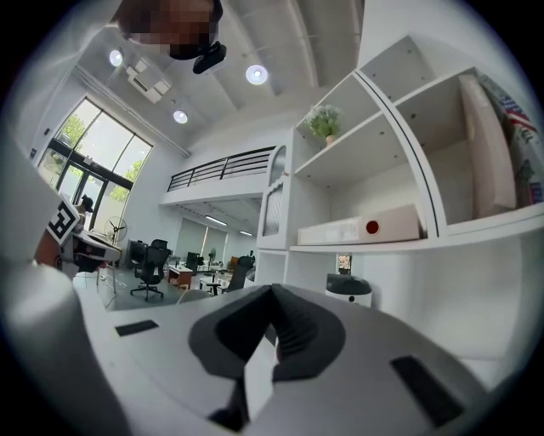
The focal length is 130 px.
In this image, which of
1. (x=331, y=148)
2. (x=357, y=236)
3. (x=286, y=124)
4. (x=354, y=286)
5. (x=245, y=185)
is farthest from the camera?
(x=286, y=124)

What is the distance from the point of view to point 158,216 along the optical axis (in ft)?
12.514

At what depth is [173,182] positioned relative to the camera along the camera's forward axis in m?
4.061

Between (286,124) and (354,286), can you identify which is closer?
(354,286)

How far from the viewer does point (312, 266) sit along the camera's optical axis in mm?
483

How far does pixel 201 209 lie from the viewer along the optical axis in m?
4.495

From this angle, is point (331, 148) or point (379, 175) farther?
point (379, 175)

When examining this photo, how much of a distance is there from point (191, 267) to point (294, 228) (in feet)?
20.114

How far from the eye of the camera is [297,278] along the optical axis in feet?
1.444

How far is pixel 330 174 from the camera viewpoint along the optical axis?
1.603 ft

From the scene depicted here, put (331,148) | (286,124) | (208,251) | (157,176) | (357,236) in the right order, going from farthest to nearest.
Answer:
(208,251)
(157,176)
(286,124)
(331,148)
(357,236)

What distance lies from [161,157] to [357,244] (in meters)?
6.043

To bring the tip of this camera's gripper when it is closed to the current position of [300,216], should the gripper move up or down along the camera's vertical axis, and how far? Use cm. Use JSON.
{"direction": "up", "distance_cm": 6.6}

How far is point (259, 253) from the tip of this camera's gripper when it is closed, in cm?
58.1

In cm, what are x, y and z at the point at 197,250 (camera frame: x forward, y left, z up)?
(544.9, 352.0, -143.4)

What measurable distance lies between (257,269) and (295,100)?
4.754 m

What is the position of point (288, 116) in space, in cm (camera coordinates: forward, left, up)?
(308.5, -44.8, 296.5)

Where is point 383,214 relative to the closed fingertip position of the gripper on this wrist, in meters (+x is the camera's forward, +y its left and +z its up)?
(0.084, -0.208, 0.064)

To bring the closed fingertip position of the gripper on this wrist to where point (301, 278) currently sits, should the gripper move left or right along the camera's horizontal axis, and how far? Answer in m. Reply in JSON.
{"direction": "right", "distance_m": 0.112}

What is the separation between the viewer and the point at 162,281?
106.04 inches

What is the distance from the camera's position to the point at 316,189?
22.42 inches

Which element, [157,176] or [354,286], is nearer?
[354,286]

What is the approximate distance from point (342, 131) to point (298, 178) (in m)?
0.319

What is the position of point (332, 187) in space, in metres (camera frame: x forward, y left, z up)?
(0.577, -0.288, 0.155)

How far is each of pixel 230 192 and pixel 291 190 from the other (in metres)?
2.418

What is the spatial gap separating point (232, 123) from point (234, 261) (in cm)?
582.2

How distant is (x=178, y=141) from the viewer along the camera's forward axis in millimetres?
4116
